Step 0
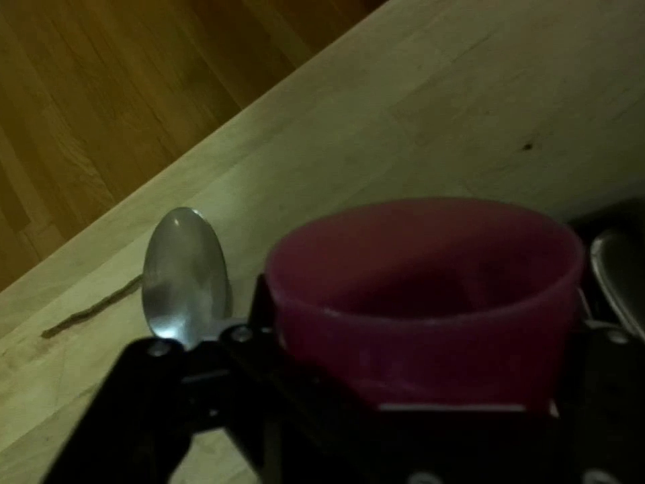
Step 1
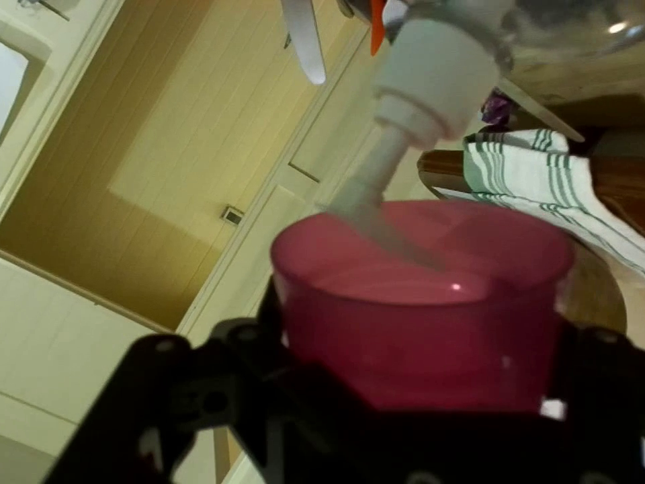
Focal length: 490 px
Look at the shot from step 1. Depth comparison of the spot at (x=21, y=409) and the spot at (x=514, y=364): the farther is the spot at (x=21, y=409).
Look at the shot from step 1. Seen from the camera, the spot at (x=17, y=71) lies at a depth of 6 ft.
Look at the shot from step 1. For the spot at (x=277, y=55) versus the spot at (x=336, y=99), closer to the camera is the spot at (x=336, y=99).
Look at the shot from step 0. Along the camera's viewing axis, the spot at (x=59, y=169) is 4 ft out.
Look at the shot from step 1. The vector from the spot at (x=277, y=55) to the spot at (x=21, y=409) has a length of 7 ft.
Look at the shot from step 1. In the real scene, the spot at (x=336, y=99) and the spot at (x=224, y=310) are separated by 3 ft, point to point.
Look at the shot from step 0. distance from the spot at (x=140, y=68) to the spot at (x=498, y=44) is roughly 4 ft
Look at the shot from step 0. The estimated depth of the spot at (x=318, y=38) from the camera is 4 ft.
